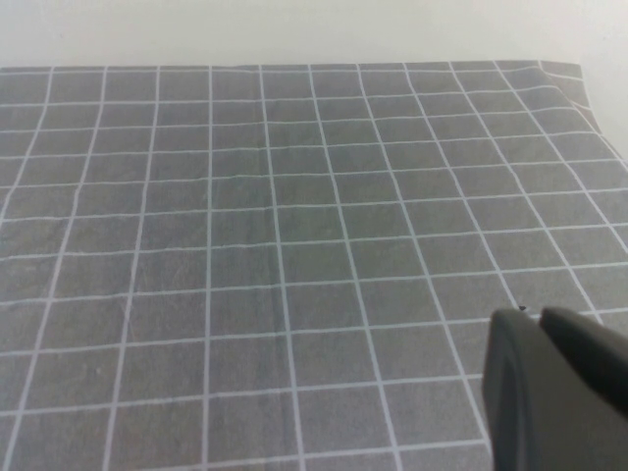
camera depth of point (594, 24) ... 58 centimeters
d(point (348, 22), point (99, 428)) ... 42 centimeters
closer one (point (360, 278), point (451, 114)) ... point (360, 278)
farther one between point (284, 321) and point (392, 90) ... point (392, 90)
